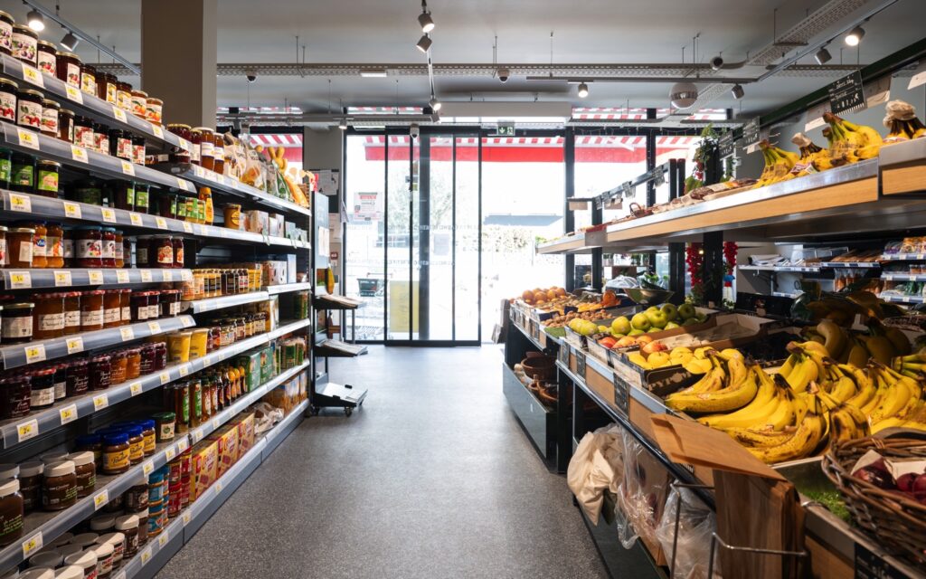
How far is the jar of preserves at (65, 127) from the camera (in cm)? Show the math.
Edges: (66, 109), (66, 141)
True span ≈ 11.6 cm
Span in the image = 141 - 109 = 32 px
Focal length ≈ 530 px
Depth = focal length · true span / span in the image = 530 · 11.6 / 32 = 192.1 cm
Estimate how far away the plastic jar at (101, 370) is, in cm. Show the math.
Edges: (101, 354), (99, 389)
True span ≈ 14.3 cm
Span in the image = √((101 - 99)² + (389 - 354)²) = 35 px
Depth = focal length · true span / span in the image = 530 · 14.3 / 35 = 216.5 cm
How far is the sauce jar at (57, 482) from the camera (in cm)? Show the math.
Edges: (60, 461), (60, 509)
True span ≈ 17.3 cm
Span in the image = 509 - 461 = 48 px
Depth = focal length · true span / span in the image = 530 · 17.3 / 48 = 191.0 cm
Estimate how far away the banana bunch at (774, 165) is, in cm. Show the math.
Edges: (765, 139), (765, 185)
True span ≈ 16.2 cm
Span in the image = 185 - 139 = 46 px
Depth = focal length · true span / span in the image = 530 · 16.2 / 46 = 186.7 cm
